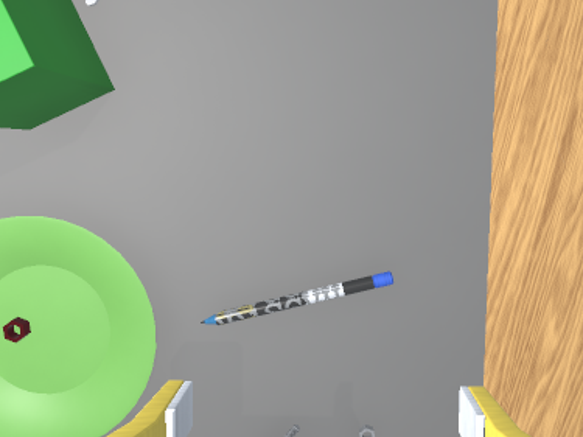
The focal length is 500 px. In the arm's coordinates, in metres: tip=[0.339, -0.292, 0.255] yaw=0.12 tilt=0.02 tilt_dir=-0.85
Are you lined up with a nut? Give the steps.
Nut: pixel (364, 430)
Spot straight below the gripper: (325, 269)
Offset right in the picture ≈ 0.028 m
Offset up in the picture ≈ -0.104 m
Picture right, in the arm's axes = (cos(yaw), sin(yaw)) = (cos(0.12), sin(0.12)) = (0.993, 0.120)
Picture up, in the arm's axes = (-sin(yaw), cos(yaw)) = (-0.120, 0.993)
Move = offset right × picture right + offset up × picture up = 0.028 × (0.993, 0.120) + (-0.104) × (-0.120, 0.993) = (0.040, -0.100) m
New position = tip + move = (0.339, -0.292) + (0.040, -0.100) = (0.379, -0.392) m
Distance to move = √(0.040² + (-0.100)²) = 0.108 m
Lined up (within 0.02 m)? 0.108 ≥ 0.02, so no
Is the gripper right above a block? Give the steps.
Block: pixel (2, 24)
Spot straight below the gripper: (325, 269)
Offset right in the picture ≈ -0.148 m
Offset up in the picture ≈ 0.130 m
Picture right, in the arm's axes = (cos(yaw), sin(yaw)) = (cos(0.12), sin(0.12)) = (0.993, 0.120)
Picture up, in the arm's axes = (-sin(yaw), cos(yaw)) = (-0.120, 0.993)
Move = offset right × picture right + offset up × picture up = -0.148 × (0.993, 0.120) + 0.130 × (-0.120, 0.993) = (-0.163, 0.111) m
New position = tip + move = (0.339, -0.292) + (-0.163, 0.111) = (0.176, -0.181) m
Distance to move = √((-0.163)² + 0.111²) = 0.197 m
Lined up (within 0.02 m)? 0.197 ≥ 0.02, so no
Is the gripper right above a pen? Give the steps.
Pen: pixel (300, 299)
Spot straight below the gripper: (325, 269)
Offset right in the picture ≈ -0.015 m
Offset up in the picture ≈ -0.017 m
Picture right, in the arm's axes = (cos(yaw), sin(yaw)) = (cos(0.12), sin(0.12)) = (0.993, 0.120)
Picture up, in the arm's axes = (-sin(yaw), cos(yaw)) = (-0.120, 0.993)
Move = offset right × picture right + offset up × picture up = -0.015 × (0.993, 0.120) + (-0.017) × (-0.120, 0.993) = (-0.013, -0.019) m
New position = tip + move = (0.339, -0.292) + (-0.013, -0.019) = (0.326, -0.311) m
Distance to move = √((-0.013)² + (-0.019)²) = 0.023 m
Lined up (within 0.02 m)? 0.023 ≥ 0.02, so no
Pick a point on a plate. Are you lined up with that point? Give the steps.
Plate: pixel (64, 346)
Spot straight below the gripper: (325, 269)
Offset right in the picture ≈ -0.166 m
Offset up in the picture ≈ -0.052 m
Picture right, in the arm's axes = (cos(yaw), sin(yaw)) = (cos(0.12), sin(0.12)) = (0.993, 0.120)
Picture up, in the arm's axes = (-sin(yaw), cos(yaw)) = (-0.120, 0.993)
Move = offset right × picture right + offset up × picture up = -0.166 × (0.993, 0.120) + (-0.052) × (-0.120, 0.993) = (-0.159, -0.072) m
New position = tip + move = (0.339, -0.292) + (-0.159, -0.072) = (0.180, -0.364) m
Distance to move = √((-0.159)² + (-0.072)²) = 0.175 m
Lined up (within 0.02 m)? 0.175 ≥ 0.02, so no
